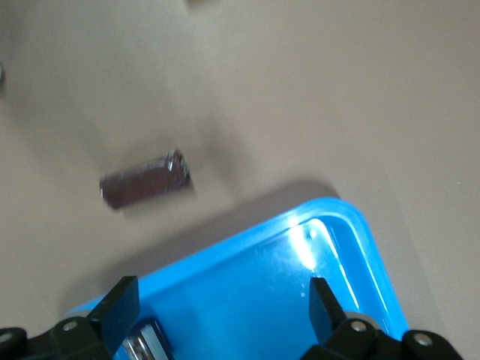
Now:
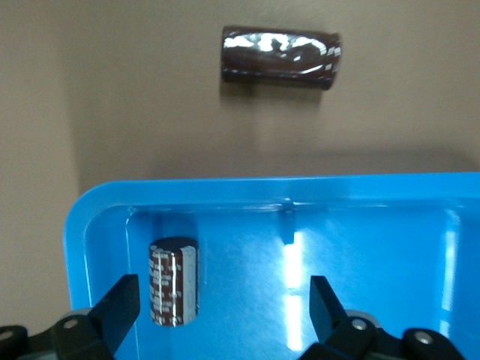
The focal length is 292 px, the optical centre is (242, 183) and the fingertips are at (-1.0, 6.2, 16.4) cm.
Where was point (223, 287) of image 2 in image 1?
[193, 338]
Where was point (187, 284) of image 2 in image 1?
[156, 353]
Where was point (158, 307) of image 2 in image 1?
out of view
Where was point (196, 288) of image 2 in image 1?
[166, 352]
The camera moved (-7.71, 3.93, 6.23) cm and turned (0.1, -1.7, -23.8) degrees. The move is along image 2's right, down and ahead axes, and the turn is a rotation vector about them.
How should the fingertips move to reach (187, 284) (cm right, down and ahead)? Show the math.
In image 1: (156, 353)
Lens distortion: small
With the camera's turn undone = (156, 353) rotated by (-0.1, 1.7, 23.8) degrees = (105, 305)
Shift in x = 105 - 187 = -82 px
Pixels from centre = 105 - 242 = -137 px
Depth = (focal length * move right - pixels from centre * move ahead) / shift = (292 * (-7.71) - (-137) * 6.23) / (-82) = (-2251.32 - (-853.51)) / (-82) = -1397.81 / (-82) = 17.0 cm
Right of the camera = (x - centre x) * depth / focal length = (187 - 242) * 17.0 / 292 = -3.2 cm
Down from the camera = (y - centre y) * depth / focal length = (284 - 183) * 17.0 / 292 = 5.9 cm
From the fingertips = (right, down, depth) - fingertips = (-3.2, 5.9, 17.0) - (-1.0, 6.2, 16.4) = (-2.2, -0.3, 0.6) cm
Between the fingers? maybe
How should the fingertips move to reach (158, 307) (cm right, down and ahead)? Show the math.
In image 1: out of view, so can't triangulate
Depth ~ 16.8 cm
Right of the camera = (x - centre x) * depth / focal length = (158 - 242) * 16.8 / 292 = -4.8 cm
Down from the camera = (y - centre y) * depth / focal length = (307 - 183) * 16.8 / 292 = 7.1 cm
From the fingertips = (right, down, depth) - fingertips = (-4.8, 7.1, 16.8) - (-1.0, 6.2, 16.4) = (-3.8, 0.9, 0.4) cm
Between the fingers? maybe
